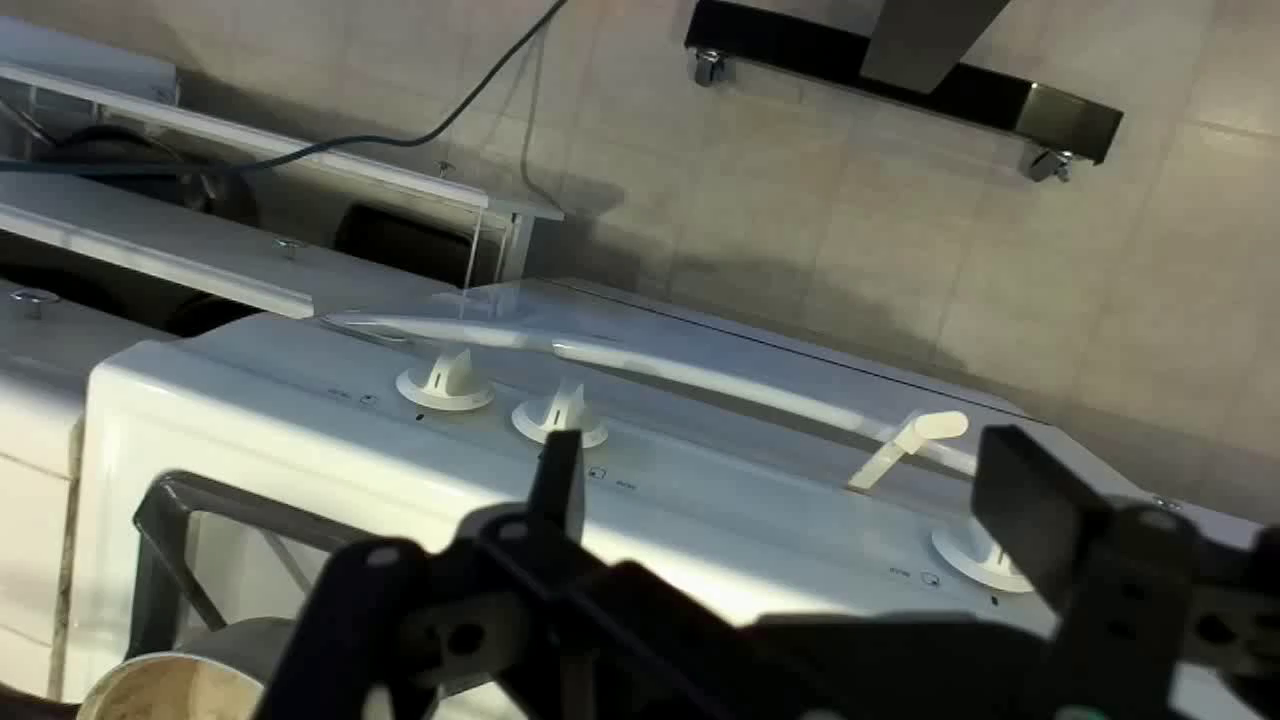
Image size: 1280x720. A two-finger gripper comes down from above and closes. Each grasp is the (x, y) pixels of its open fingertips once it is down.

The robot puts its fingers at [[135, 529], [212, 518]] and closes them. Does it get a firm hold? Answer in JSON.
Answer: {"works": true}

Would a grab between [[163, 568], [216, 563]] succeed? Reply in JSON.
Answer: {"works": true}

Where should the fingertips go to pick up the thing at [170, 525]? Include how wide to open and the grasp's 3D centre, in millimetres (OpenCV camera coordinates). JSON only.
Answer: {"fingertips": [[131, 488], [215, 562]], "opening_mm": 64, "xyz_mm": [-264, 91, 412]}

